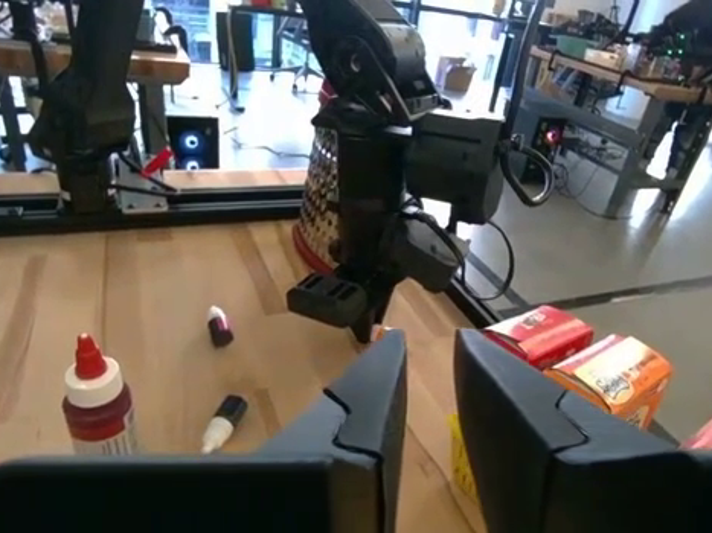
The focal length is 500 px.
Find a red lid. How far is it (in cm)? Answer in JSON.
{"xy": [92, 366], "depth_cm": 26.8}
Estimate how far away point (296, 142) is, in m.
3.280
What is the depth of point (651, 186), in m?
3.184
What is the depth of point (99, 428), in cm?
27.7
